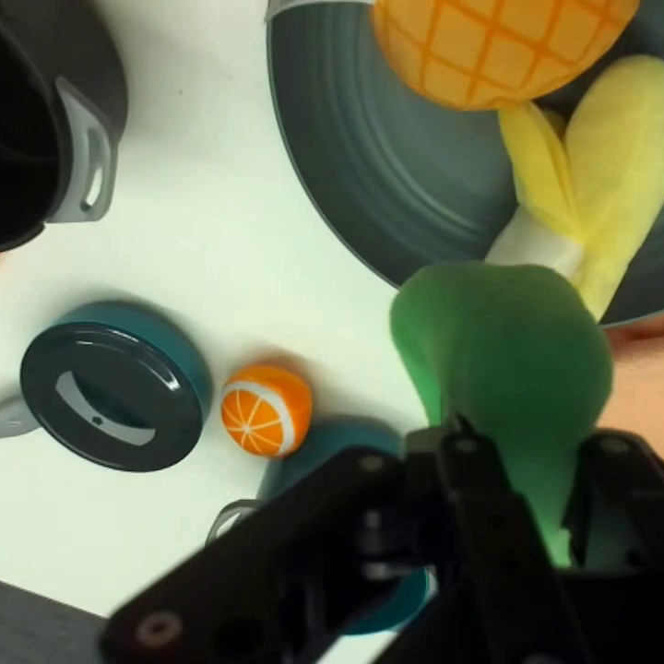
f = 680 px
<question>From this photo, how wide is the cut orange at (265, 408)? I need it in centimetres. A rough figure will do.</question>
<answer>Around 5 cm</answer>
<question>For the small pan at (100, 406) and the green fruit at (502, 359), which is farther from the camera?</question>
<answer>The small pan</answer>
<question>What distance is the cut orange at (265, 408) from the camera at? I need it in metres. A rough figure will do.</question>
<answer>Around 0.39 m</answer>
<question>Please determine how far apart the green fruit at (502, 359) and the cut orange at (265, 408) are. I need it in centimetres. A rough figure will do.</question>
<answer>Around 25 cm</answer>
